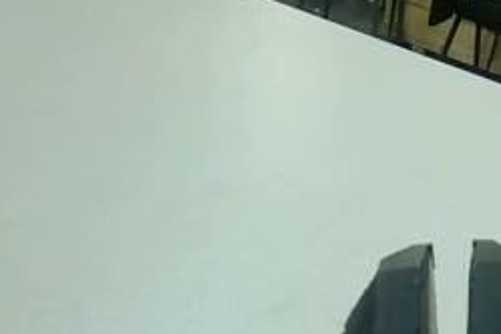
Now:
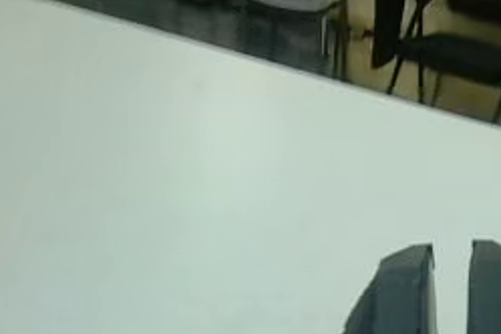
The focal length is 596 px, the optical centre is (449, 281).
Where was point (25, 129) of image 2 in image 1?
[74, 75]
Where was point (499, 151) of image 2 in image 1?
out of view
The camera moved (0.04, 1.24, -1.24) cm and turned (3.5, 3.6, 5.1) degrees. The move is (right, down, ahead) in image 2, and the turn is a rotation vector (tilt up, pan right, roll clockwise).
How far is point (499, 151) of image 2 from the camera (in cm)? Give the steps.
Match in image 1: out of view, so can't triangulate
Depth ≈ 53.4 cm
